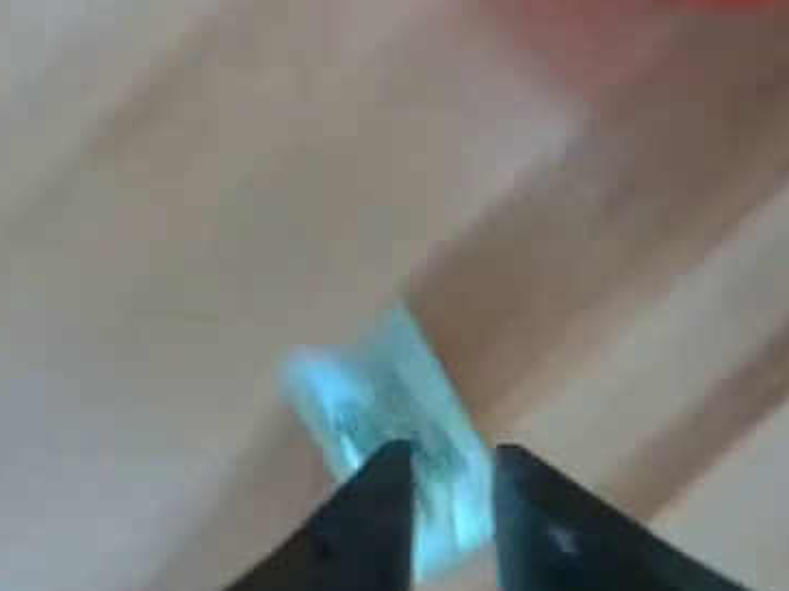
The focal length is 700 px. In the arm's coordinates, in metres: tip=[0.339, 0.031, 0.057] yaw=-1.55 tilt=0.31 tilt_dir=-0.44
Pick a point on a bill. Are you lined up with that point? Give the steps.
Bill: pixel (393, 423)
Going straight down, the gripper lands at: (407, 424)
Error right in the image ≈ -0.004 m
Error up in the image ≈ 0.000 m
Image right, in the arm's axes = (cos(yaw), sin(yaw)) = (cos(-1.55), sin(-1.55)) = (0.021, -1.000)
Image up, in the arm's axes = (-sin(yaw), cos(yaw)) = (1.000, 0.021)
Move = error right * image right + error up * image up = -0.004 * (0.021, -1.000) + 0.000 * (1.000, 0.021) = (0.000, 0.004) m
New position = tip + move = (0.339, 0.031) + (0.000, 0.004) = (0.339, 0.035) m
Distance to move = sqrt(0.000^2 + 0.004^2) = 0.004 m
Lined up (within 0.02 m)? 0.004 < 0.02, so yes
